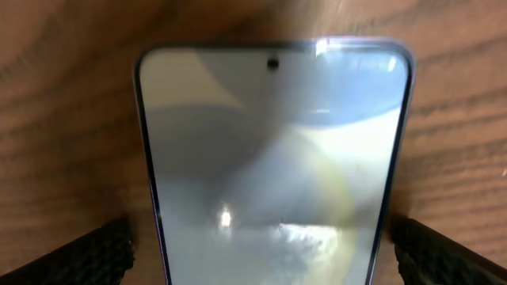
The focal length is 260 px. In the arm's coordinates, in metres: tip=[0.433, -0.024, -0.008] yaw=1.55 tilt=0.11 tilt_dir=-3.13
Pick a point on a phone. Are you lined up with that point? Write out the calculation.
Phone: at (272, 119)
Spot straight below the gripper: (251, 233)
Gap right in the picture ~ 0.005 m
Gap up in the picture ~ 0.045 m
Picture right, in the arm's axes = (cos(yaw), sin(yaw)) = (cos(1.55), sin(1.55)) = (0.021, 1.000)
Picture up, in the arm's axes = (-sin(yaw), cos(yaw)) = (-1.000, 0.021)
Move = gap right * picture right + gap up * picture up = 0.005 * (0.021, 1.000) + 0.045 * (-1.000, 0.021) = (-0.045, 0.006) m
Goal = tip + move = (0.433, -0.024) + (-0.045, 0.006) = (0.388, -0.018) m
Distance to move = sqrt((-0.045)**2 + 0.006**2) = 0.045 m
Lined up (within 0.02 m)? 0.045 >= 0.02, so no
